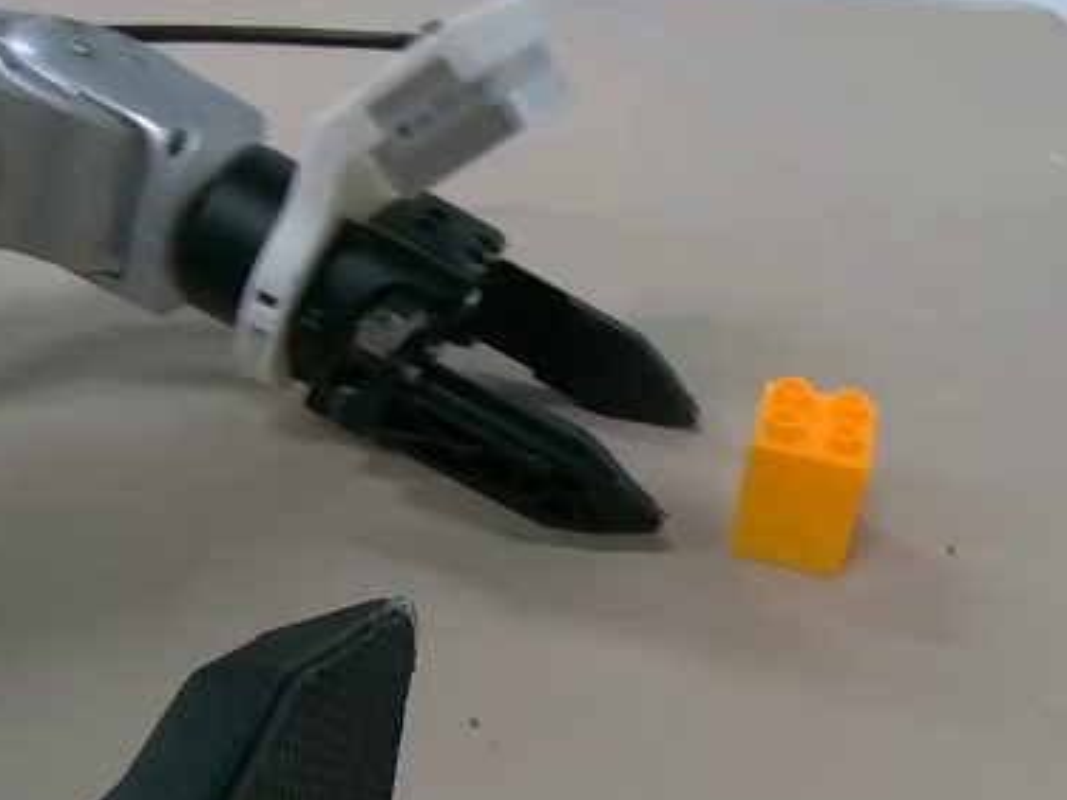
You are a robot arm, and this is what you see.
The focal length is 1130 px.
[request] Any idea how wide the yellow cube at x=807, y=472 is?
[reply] A gripper closing on the yellow cube at x=807, y=472 needs an opening of about 3.0cm.
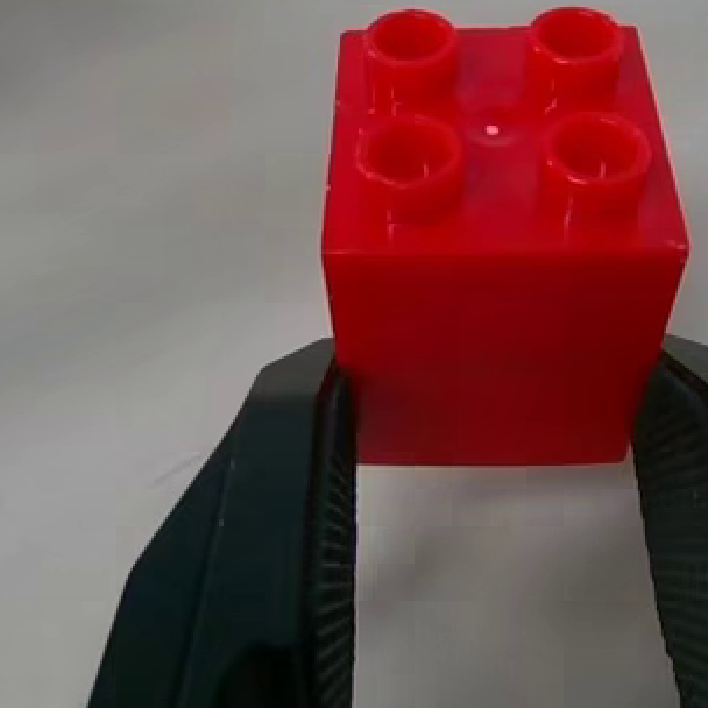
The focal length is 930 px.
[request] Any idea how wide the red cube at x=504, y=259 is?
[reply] A gripper closing on the red cube at x=504, y=259 needs an opening of about 3.1cm.
